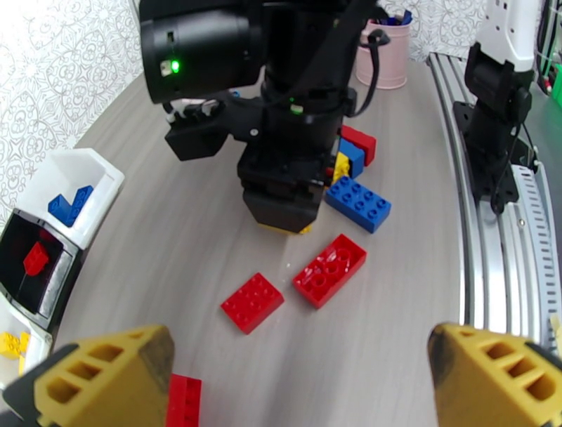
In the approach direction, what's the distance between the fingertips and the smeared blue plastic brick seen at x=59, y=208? 21.6 centimetres
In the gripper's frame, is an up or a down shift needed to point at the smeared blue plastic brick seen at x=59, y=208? down
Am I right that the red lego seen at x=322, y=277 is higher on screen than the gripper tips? yes
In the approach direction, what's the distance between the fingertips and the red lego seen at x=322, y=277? 13.1 centimetres
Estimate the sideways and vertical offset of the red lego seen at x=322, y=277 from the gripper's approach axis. 2.2 centimetres right, 8.4 centimetres down
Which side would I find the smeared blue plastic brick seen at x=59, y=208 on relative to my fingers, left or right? left
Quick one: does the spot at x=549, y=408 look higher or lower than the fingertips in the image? lower
